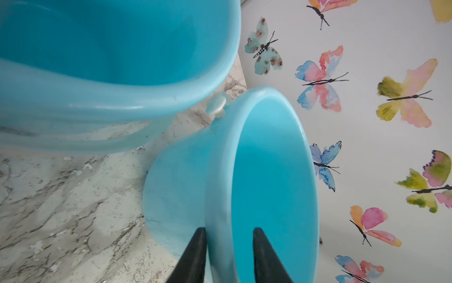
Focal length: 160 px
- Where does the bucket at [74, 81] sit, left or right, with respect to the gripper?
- Left.
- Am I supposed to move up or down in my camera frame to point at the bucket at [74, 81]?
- Up.
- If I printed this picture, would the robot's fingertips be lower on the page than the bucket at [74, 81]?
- Yes.
